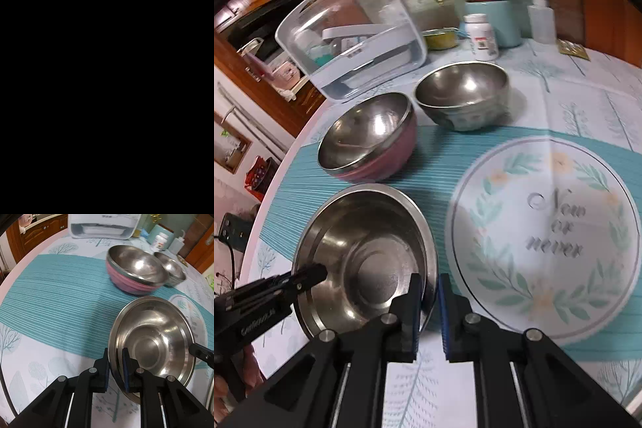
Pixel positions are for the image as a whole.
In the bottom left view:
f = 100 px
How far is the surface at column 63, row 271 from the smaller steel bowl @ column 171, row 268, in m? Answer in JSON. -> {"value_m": 0.289}
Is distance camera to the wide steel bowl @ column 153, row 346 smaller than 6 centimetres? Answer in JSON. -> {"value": false}
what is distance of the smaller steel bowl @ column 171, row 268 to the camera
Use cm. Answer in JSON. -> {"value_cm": 22.4}
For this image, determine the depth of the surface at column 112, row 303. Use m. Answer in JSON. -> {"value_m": 0.184}
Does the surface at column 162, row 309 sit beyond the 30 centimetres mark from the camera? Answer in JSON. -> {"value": false}
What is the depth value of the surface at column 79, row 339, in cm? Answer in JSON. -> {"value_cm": 14.9}
